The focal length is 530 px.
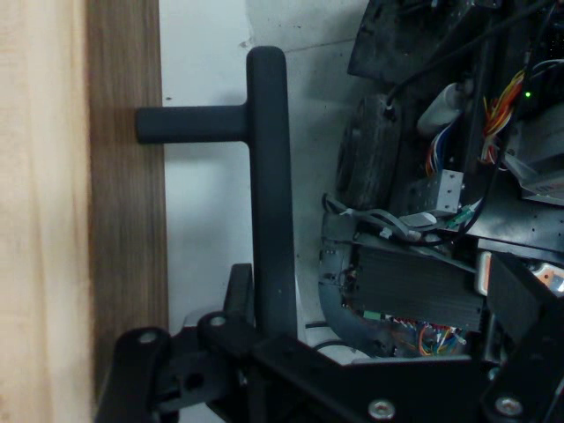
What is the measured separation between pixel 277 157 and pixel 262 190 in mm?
12

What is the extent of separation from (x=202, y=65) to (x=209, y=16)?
0.025 meters

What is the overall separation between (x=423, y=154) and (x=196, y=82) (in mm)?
434

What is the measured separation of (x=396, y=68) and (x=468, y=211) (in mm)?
217

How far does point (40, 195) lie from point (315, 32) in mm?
691

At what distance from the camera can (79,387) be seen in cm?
11.8

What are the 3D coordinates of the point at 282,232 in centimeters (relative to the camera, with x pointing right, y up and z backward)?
(0.0, -0.7, -17.3)

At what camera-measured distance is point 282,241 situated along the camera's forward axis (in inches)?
6.82

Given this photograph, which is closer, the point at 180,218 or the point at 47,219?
the point at 47,219

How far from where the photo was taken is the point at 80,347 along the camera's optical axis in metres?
0.118

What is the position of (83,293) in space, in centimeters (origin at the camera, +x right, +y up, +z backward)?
(-4.3, -1.8, -11.7)

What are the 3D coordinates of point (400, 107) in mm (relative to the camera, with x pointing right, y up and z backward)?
(135, 119, -612)

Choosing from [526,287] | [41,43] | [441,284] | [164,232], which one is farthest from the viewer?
[441,284]

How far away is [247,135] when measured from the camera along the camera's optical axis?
0.603ft

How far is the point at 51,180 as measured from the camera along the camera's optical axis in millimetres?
117

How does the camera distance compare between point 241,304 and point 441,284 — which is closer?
point 241,304

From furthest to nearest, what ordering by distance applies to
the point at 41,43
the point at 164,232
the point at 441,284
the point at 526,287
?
1. the point at 441,284
2. the point at 164,232
3. the point at 526,287
4. the point at 41,43

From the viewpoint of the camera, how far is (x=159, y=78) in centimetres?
24.4

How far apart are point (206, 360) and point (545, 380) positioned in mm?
74

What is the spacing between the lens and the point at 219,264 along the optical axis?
0.249 meters

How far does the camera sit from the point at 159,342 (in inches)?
4.96

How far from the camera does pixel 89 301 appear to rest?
0.118 m

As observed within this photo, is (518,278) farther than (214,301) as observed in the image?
No
